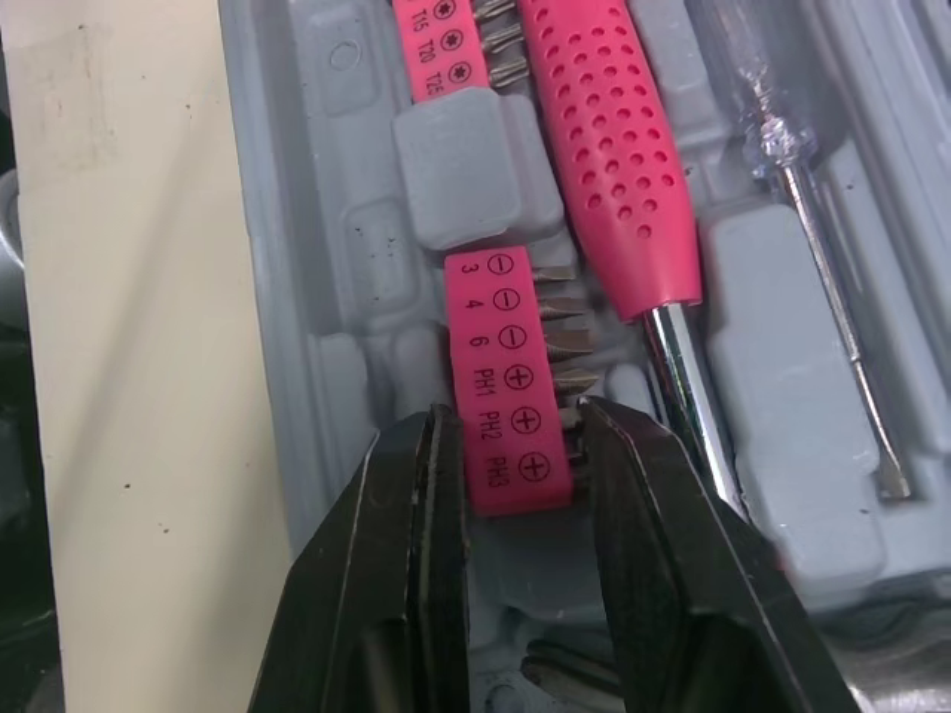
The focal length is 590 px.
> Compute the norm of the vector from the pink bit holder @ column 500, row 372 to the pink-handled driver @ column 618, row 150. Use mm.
45 millimetres.
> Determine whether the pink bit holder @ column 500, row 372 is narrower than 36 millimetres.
Yep.
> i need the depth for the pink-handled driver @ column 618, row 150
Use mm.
105 millimetres.
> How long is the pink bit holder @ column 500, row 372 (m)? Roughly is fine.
0.05 metres.
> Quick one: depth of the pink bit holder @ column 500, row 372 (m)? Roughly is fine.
0.10 metres.
